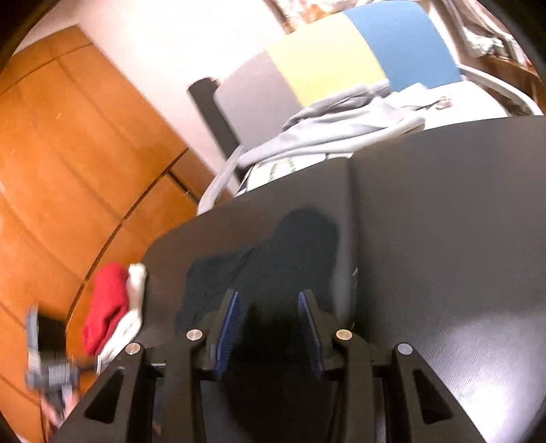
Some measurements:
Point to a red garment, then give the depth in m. (105, 306), 0.37 metres
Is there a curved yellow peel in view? No
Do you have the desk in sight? Yes
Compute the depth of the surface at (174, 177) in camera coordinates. 1.21 metres.
